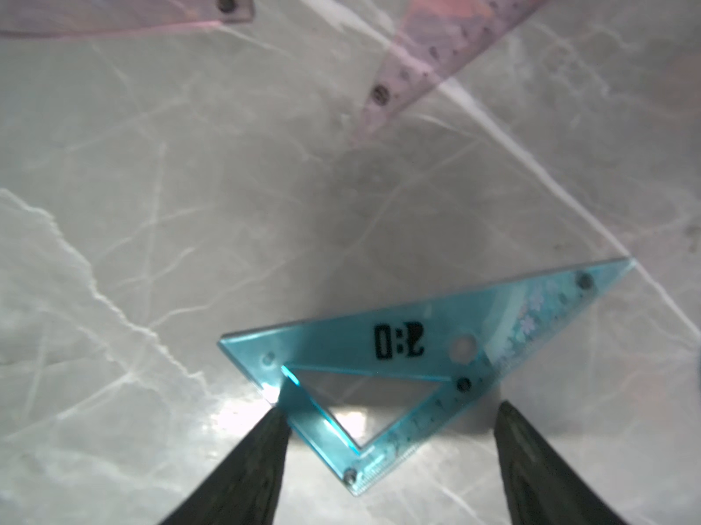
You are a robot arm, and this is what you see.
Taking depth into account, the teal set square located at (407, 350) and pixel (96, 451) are 0.105 meters apart.
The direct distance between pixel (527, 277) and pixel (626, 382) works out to 0.050 meters.
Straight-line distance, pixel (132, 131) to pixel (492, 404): 0.132 meters.
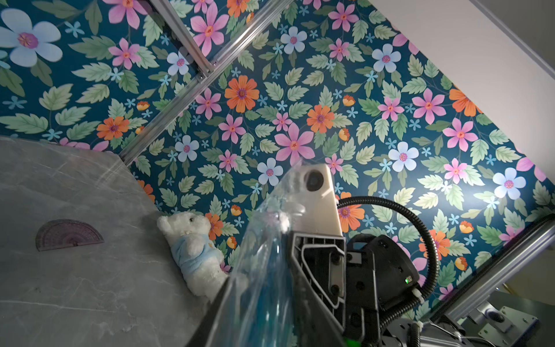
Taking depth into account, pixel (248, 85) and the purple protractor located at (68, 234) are 0.570 meters apart.
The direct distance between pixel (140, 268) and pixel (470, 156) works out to 0.943 meters.
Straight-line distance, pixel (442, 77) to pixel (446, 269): 0.556 meters.
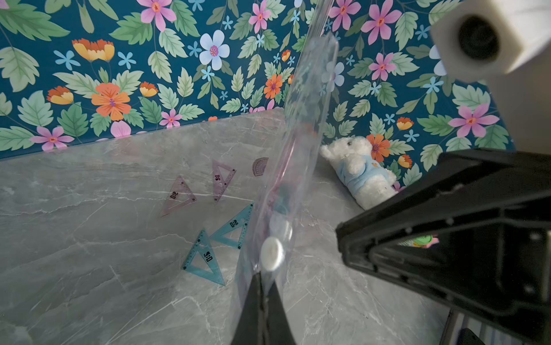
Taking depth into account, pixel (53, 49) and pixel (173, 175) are 0.285 meters apart.
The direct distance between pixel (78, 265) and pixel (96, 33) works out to 0.383 meters.
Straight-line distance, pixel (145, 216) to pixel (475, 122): 0.739 meters.
